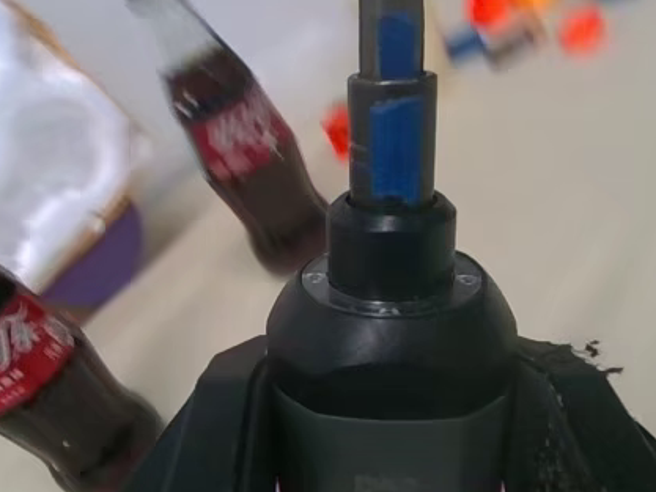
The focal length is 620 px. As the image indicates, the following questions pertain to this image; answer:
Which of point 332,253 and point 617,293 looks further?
point 617,293

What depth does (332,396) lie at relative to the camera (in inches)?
2.94

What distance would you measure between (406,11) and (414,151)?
0.02m

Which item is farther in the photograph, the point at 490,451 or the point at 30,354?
the point at 30,354

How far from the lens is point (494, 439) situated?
0.08 m

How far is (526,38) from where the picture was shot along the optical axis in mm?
494

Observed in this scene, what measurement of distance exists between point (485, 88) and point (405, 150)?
425mm

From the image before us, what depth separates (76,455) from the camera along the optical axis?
0.907 feet

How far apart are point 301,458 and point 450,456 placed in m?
0.02

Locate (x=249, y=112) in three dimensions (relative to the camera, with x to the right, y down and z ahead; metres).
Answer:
(-0.042, -0.071, 0.340)

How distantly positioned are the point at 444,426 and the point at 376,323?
1.5 cm

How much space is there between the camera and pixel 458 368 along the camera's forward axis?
2.88 inches

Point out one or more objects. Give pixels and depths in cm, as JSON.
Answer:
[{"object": "electric screwdriver", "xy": [390, 389], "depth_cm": 7.3}]

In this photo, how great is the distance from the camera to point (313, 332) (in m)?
0.08

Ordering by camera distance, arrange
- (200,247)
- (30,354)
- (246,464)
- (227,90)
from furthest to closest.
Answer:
1. (200,247)
2. (227,90)
3. (30,354)
4. (246,464)

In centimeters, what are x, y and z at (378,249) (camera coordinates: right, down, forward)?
(0.6, 0.0, 7.5)

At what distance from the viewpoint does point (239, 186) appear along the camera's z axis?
0.35 meters

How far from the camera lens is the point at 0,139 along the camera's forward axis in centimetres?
40.5
